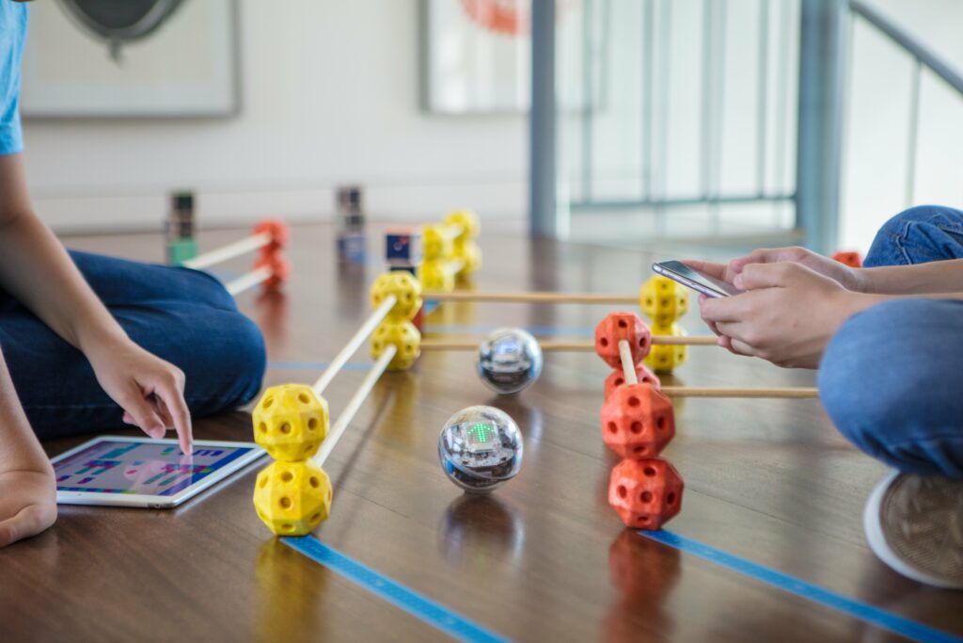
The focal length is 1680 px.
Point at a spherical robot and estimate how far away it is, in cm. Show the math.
Location: (480, 448)
Opposite edges: (466, 490), (493, 407)
Apparent size = sqrt((493 - 466)**2 + (490 - 407)**2) = 87 px
Actual size ~ 7.8 cm
Distance from the camera = focal length * actual size / apparent size = 1680 * 7.8 / 87 = 150.6 cm
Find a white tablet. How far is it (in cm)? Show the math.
Location: (146, 471)
Opposite edges: (56, 478), (263, 453)
Apparent size = sqrt((263 - 56)**2 + (478 - 453)**2) = 209 px
Actual size ~ 19.2 cm
Distance from the camera = focal length * actual size / apparent size = 1680 * 19.2 / 209 = 154.3 cm
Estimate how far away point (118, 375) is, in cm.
153.3
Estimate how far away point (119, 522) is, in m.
1.445
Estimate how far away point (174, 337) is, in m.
1.714
